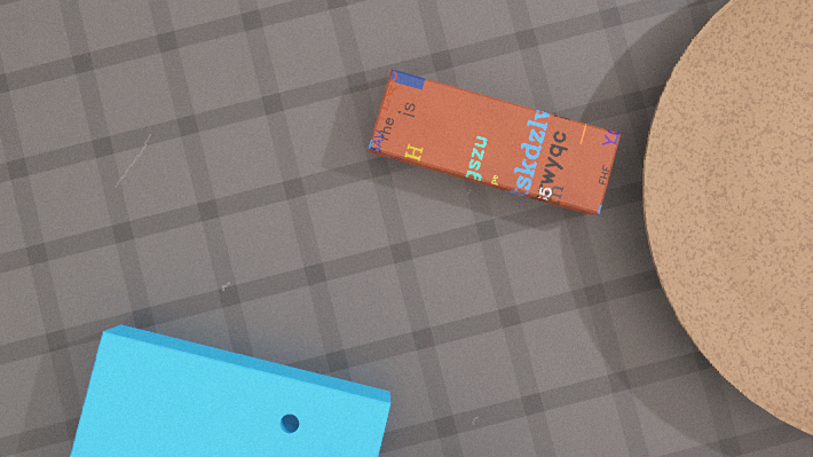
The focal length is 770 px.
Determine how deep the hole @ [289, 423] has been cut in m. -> roughly 0.010m
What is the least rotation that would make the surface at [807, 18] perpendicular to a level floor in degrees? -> roughly 74°
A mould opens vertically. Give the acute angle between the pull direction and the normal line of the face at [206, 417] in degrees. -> roughly 0°
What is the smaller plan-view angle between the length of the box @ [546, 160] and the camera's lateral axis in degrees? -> roughly 16°
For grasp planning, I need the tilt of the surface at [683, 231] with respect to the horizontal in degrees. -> roughly 19°
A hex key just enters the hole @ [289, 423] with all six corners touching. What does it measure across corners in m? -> roughly 0.007m
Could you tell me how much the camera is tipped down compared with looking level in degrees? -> roughly 88°
